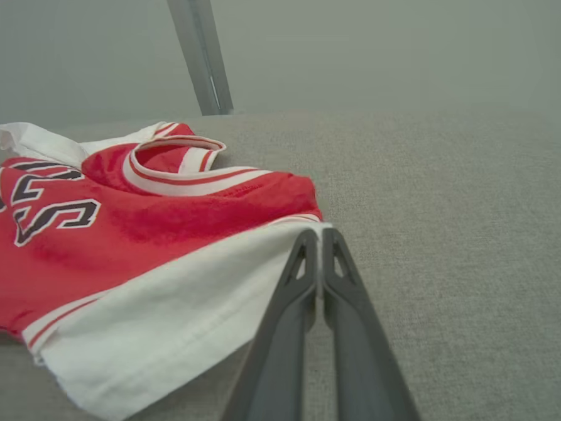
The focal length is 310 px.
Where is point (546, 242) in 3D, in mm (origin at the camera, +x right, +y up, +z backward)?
(178, -21, -189)

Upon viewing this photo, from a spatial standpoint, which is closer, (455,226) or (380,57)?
(455,226)

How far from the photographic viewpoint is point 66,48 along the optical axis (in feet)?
1.944

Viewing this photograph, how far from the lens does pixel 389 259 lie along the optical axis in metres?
0.188

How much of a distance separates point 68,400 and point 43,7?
0.666 metres

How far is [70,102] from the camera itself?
665 millimetres

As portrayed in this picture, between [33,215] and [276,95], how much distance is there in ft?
1.702

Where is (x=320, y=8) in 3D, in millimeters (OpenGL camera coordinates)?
(68, 349, -527)

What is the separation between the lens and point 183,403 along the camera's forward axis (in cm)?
14.5

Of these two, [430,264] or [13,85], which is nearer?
[430,264]

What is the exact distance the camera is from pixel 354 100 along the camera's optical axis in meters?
0.623

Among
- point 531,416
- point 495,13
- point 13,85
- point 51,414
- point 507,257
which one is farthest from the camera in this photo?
point 13,85

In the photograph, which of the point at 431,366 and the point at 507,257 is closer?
the point at 431,366

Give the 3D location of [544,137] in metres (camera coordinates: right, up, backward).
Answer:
(0.267, 0.074, -0.285)

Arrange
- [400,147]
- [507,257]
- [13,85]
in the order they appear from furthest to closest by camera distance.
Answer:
[13,85] → [400,147] → [507,257]

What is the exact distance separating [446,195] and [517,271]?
2.90 inches

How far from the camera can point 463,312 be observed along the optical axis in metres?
0.160

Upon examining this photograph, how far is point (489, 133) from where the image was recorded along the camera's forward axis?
295mm

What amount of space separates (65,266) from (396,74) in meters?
0.603

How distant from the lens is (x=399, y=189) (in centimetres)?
23.7

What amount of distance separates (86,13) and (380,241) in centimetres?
64.5

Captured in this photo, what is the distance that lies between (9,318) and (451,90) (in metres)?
0.700

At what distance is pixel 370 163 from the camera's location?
0.875 ft
